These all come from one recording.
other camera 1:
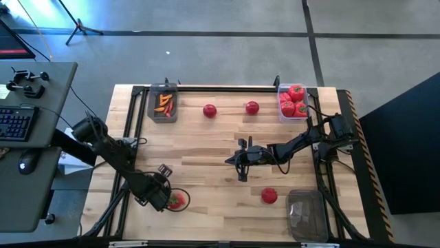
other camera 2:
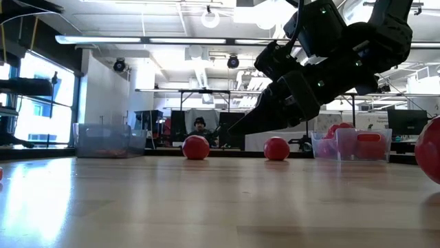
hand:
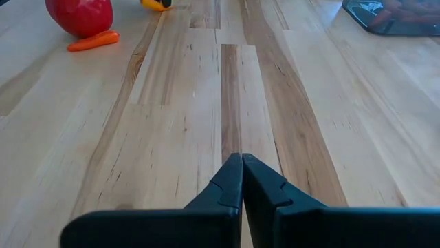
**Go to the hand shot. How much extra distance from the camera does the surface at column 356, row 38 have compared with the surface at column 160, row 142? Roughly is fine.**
14 cm

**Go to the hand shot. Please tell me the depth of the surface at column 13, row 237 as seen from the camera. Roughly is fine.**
13 cm

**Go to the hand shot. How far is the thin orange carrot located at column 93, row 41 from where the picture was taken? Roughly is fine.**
25 cm

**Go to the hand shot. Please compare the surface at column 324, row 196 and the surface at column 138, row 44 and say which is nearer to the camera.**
the surface at column 324, row 196

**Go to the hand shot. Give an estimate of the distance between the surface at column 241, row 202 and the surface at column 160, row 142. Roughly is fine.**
13 cm

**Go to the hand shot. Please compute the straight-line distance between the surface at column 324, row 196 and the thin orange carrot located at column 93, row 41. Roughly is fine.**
28 cm

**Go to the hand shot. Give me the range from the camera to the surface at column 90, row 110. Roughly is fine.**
20 cm

